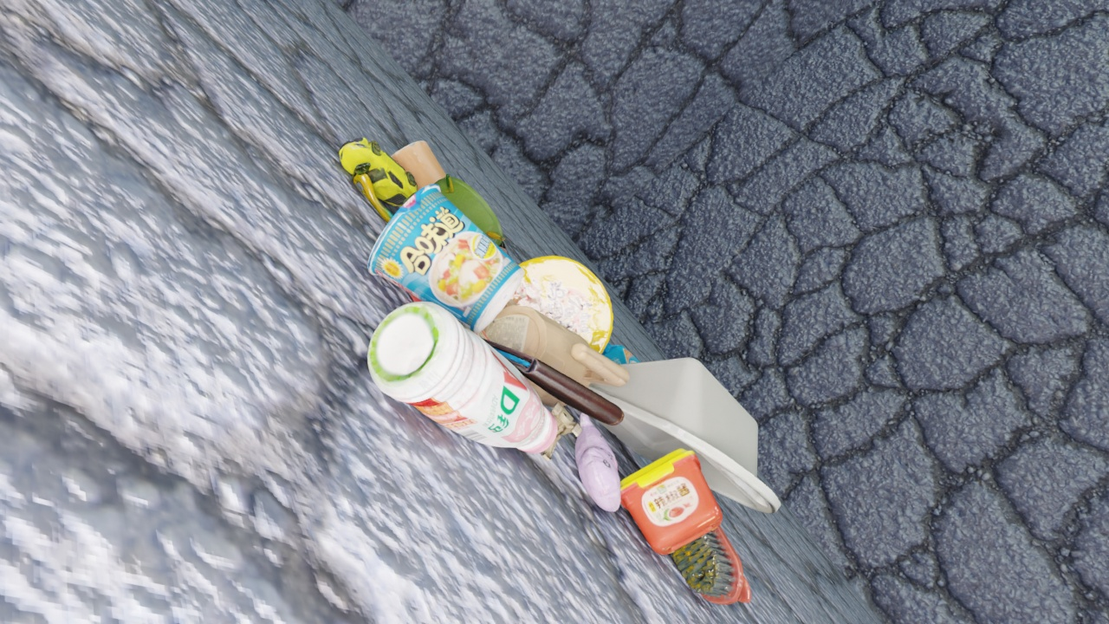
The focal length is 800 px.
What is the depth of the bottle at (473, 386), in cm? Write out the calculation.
Endpoints: (373, 334), (556, 435)
True size ≈ 15.6 cm
Size in the image = √((556 - 373)² + (435 - 334)²) = 209 px
Distance = focal length · true size / size in the image = 800 · 15.6 / 209 = 59.7 cm
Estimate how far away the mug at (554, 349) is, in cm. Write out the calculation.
Endpoints: (496, 317), (628, 380)
True size ≈ 14.7 cm
Size in the image = √((628 - 496)² + (380 - 317)²) = 146 px
Distance = focal length · true size / size in the image = 800 · 14.7 / 146 = 80.5 cm
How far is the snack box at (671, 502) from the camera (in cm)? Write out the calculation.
Endpoints: (651, 463), (693, 541)
True size ≈ 9.0 cm
Size in the image = √((693 - 651)² + (541 - 463)²) = 89 px
Distance = focal length · true size / size in the image = 800 · 9.0 / 89 = 80.9 cm
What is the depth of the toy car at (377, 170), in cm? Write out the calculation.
Endpoints: (346, 142), (406, 199)
True size ≈ 9.6 cm
Size in the image = √((406 - 346)² + (199 - 142)²) = 83 px
Distance = focal length · true size / size in the image = 800 · 9.6 / 83 = 92.5 cm
